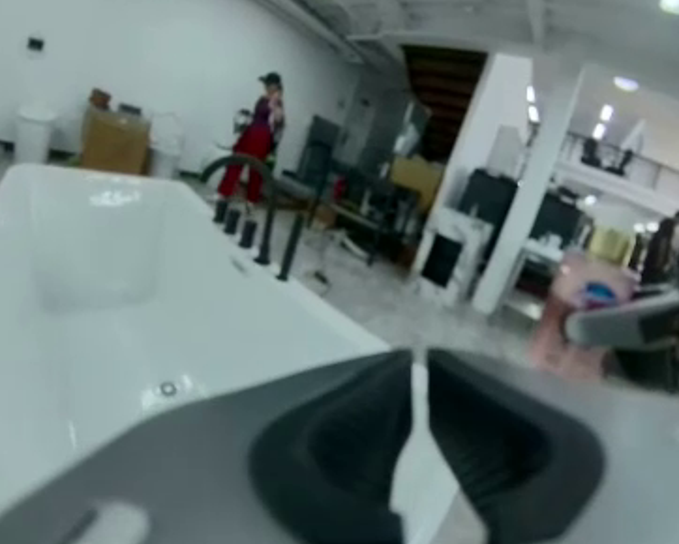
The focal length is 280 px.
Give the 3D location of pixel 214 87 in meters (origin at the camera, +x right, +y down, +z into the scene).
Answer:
(-1.654, -2.150, 3.017)

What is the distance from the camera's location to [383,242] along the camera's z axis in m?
3.161

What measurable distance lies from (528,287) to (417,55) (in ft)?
10.710

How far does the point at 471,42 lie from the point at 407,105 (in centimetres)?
107.5

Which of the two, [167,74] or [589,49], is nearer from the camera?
[589,49]

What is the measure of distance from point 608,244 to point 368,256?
2.542m

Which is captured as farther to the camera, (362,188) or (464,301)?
(362,188)

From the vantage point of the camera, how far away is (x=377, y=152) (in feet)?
10.701

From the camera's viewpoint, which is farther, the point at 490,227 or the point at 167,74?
the point at 167,74

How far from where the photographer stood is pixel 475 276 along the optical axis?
2.642 meters

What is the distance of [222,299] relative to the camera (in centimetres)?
91.2

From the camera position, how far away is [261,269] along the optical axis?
2.613 feet

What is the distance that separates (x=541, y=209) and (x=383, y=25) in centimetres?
305.4

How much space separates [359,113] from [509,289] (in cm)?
408.1

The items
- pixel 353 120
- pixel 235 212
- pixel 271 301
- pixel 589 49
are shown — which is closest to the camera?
pixel 271 301

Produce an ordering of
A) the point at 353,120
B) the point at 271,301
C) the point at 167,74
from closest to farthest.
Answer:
the point at 271,301 < the point at 167,74 < the point at 353,120

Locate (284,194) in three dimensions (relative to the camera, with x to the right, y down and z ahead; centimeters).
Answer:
(-76.3, -101.4, 375.4)

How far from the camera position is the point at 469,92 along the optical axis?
2.936 m

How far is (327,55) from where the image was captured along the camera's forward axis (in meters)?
3.663

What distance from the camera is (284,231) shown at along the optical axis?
112.28 inches

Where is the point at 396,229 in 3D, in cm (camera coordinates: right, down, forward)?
(61.6, -45.4, 303.0)

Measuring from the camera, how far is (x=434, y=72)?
3088 mm

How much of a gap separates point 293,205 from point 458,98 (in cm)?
270.9
